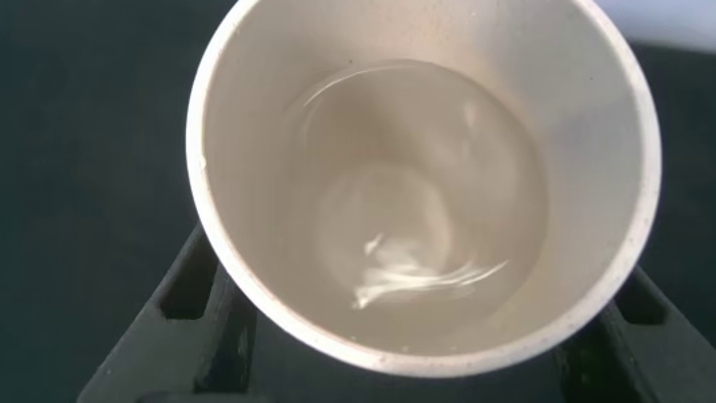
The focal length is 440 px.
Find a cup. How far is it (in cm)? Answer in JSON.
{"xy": [491, 19], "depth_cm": 10.0}
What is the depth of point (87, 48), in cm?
22.0
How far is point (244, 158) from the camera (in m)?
0.097
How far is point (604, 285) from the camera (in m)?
0.070
